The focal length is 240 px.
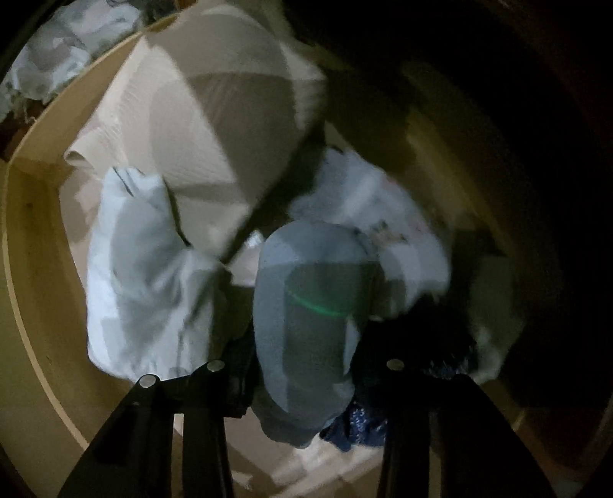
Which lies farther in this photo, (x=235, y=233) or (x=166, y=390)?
(x=235, y=233)

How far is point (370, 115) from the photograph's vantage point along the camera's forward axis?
15.1 centimetres

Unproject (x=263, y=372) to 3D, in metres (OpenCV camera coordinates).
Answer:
(-0.017, 0.044, 0.084)

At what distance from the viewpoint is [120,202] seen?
122 mm

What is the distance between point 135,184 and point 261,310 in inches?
5.03

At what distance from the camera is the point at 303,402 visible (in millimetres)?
80

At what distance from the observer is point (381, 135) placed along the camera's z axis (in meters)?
0.150

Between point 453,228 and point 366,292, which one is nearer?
point 366,292

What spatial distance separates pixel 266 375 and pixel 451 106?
0.193 m

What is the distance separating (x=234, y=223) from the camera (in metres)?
0.129

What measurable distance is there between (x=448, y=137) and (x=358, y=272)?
0.136 meters

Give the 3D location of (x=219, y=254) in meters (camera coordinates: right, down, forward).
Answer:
(-0.050, -0.003, 0.131)

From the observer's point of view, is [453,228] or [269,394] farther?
[453,228]

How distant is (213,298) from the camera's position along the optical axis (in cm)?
12.8

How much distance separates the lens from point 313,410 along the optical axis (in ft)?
0.262

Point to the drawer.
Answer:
(33,306)

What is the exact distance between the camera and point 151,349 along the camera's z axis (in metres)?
0.120

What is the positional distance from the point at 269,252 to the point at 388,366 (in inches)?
2.41
